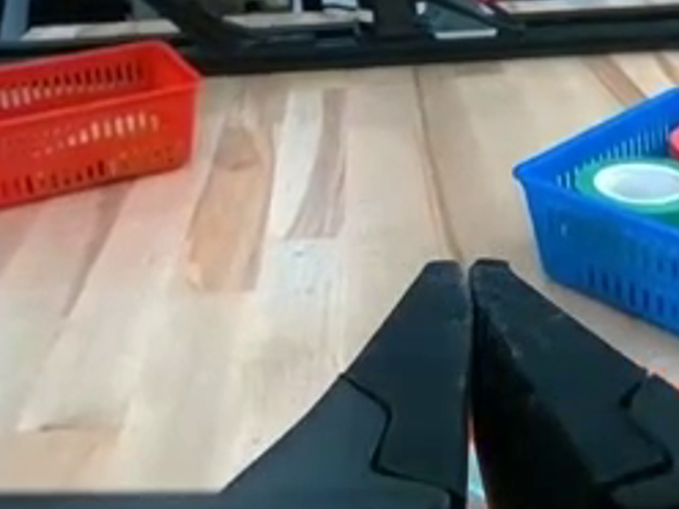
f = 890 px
The surface at (444, 129) lies at a distance from the surface at (313, 154) of about 9.3 centimeters.
From the look of it, the surface at (72, 223) is 52.3 centimeters from the camera.
The range from the camera to the surface at (99, 307) is 44.1 centimeters.
The surface at (444, 129) lies at roughly 60.2 centimeters from the camera.
